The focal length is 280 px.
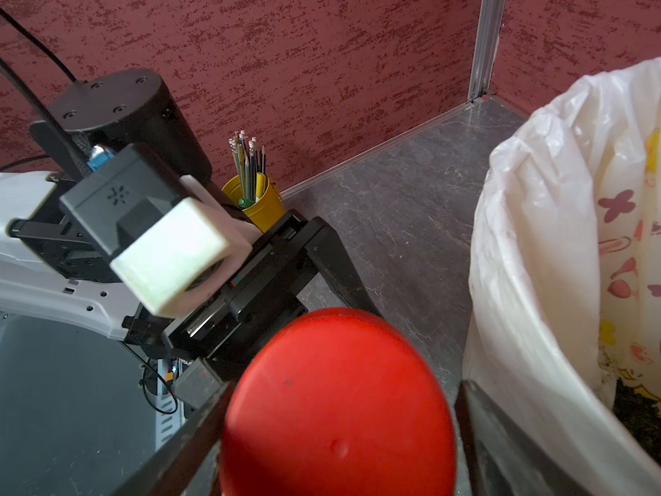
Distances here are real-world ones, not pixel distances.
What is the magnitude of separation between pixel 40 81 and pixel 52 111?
44.4 centimetres

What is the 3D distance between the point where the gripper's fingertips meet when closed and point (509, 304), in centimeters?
8.5

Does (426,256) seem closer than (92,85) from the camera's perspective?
No

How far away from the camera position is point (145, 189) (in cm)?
9.9

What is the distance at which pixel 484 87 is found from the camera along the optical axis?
674mm

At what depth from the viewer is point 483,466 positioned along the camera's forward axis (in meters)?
0.077

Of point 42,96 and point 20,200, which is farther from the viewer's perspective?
point 42,96

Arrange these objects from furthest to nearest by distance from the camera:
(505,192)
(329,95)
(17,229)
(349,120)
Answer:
(349,120) > (329,95) > (17,229) > (505,192)

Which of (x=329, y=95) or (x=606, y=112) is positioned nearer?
(x=606, y=112)

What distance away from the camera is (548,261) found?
167 mm

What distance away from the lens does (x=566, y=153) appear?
0.494 ft

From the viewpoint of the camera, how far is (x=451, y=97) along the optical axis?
0.692 meters

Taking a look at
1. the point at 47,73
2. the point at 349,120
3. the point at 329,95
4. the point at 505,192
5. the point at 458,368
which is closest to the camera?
the point at 505,192

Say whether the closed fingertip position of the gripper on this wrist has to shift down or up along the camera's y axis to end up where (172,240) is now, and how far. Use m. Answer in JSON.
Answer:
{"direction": "up", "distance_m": 0.051}

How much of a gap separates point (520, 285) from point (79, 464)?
0.609 meters

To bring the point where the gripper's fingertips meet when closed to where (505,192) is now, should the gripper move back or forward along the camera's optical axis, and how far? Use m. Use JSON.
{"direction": "forward", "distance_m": 0.042}

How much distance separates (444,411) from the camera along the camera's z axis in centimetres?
7.3

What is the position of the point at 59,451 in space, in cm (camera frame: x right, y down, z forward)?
(-40.6, 28.5, 44.4)

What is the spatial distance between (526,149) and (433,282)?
30.8cm

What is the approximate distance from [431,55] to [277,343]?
0.713 m

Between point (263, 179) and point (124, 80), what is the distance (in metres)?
0.342

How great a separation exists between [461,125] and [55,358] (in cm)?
91.8

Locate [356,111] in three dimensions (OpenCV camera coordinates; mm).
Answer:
(60, -291, 630)

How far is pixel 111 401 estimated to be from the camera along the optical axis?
0.467 m

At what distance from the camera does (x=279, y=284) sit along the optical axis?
16.3 cm

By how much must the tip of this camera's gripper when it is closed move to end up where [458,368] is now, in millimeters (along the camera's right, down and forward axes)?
(166, 101, 270)

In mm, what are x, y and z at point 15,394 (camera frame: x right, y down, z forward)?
(-548, 237, 517)
